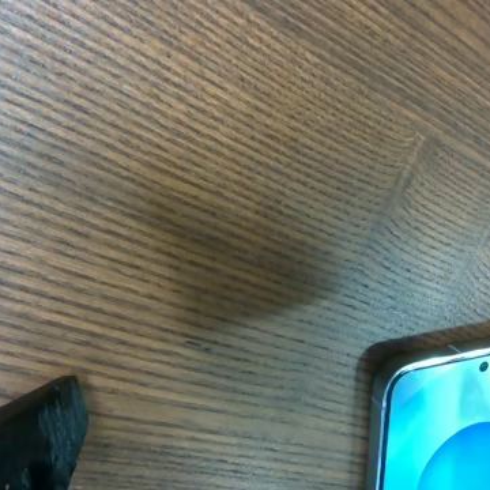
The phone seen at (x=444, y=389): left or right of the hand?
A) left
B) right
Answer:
B) right
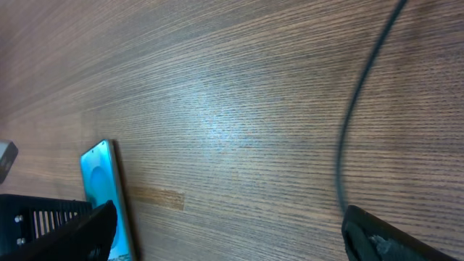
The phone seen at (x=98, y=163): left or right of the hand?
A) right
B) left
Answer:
B) left
